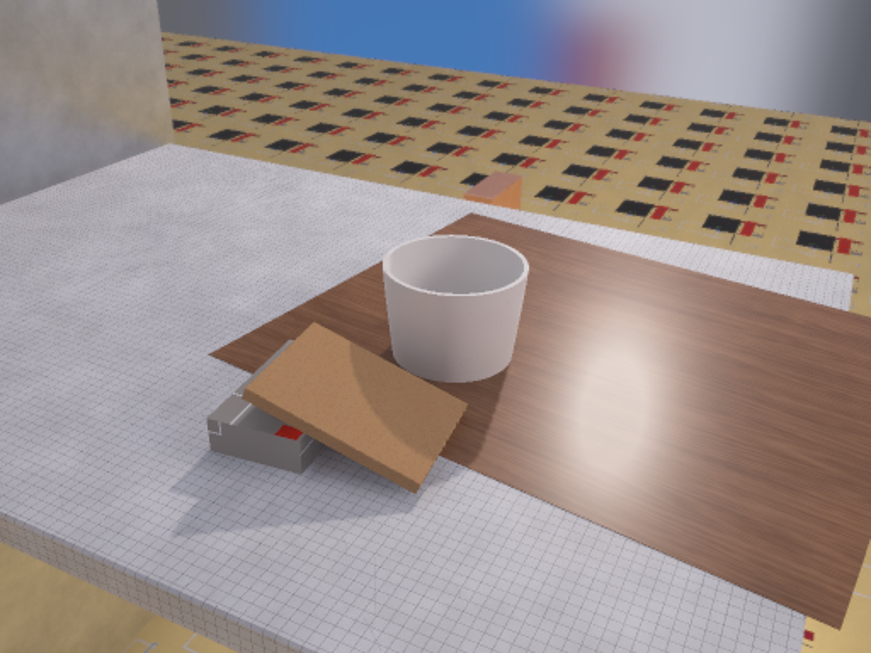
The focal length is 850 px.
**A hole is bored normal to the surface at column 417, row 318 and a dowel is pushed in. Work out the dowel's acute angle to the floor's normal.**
About 84 degrees.

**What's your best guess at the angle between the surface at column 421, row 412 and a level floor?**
About 19 degrees.

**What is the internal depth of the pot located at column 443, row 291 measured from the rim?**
About 0.078 m.

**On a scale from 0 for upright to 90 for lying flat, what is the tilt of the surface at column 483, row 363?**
About 7 degrees.

